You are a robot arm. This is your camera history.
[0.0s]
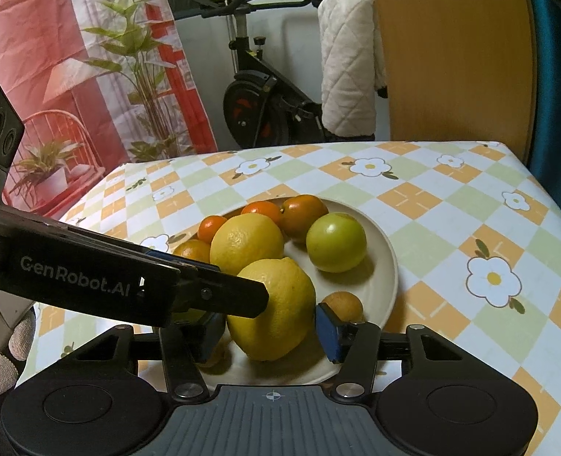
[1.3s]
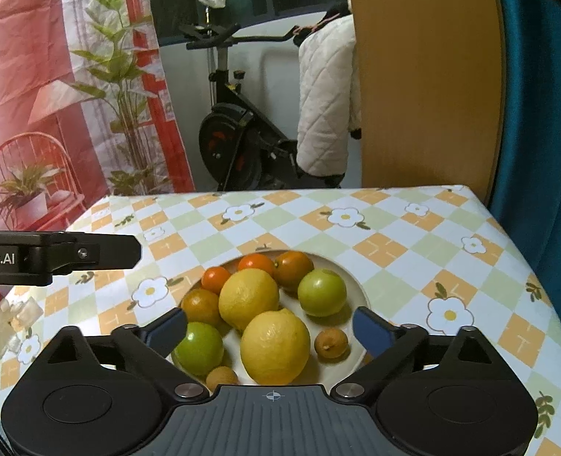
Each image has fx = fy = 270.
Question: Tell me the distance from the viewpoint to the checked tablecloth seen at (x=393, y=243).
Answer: Roughly 34.5 centimetres

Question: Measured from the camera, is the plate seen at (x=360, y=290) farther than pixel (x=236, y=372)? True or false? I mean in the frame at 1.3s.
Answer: True

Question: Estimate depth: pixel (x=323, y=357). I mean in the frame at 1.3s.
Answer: Roughly 21.4 centimetres

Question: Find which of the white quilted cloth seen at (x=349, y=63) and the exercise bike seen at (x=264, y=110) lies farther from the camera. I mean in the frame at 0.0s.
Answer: The exercise bike

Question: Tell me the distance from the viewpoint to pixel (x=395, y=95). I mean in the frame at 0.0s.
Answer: Roughly 48.5 centimetres

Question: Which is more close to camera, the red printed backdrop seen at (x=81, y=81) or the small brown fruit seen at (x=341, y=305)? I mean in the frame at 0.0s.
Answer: The small brown fruit

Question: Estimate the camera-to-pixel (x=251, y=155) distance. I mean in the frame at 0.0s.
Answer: Roughly 45.9 centimetres

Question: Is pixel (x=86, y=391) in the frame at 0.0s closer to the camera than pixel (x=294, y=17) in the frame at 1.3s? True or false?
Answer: True

